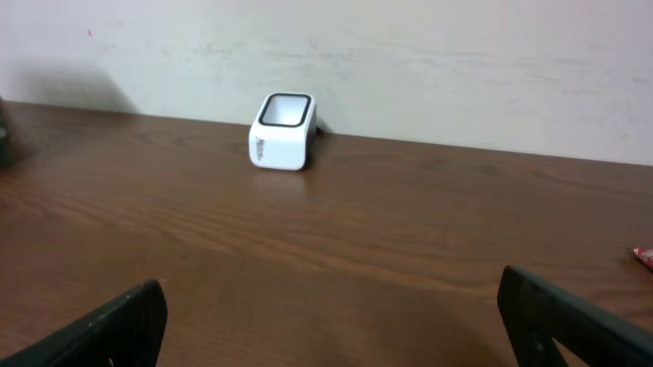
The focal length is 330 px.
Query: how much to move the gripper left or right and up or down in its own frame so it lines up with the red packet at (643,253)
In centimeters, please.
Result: right: 33.1 cm and down: 13.8 cm
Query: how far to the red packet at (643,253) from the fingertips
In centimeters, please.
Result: 41.6 cm
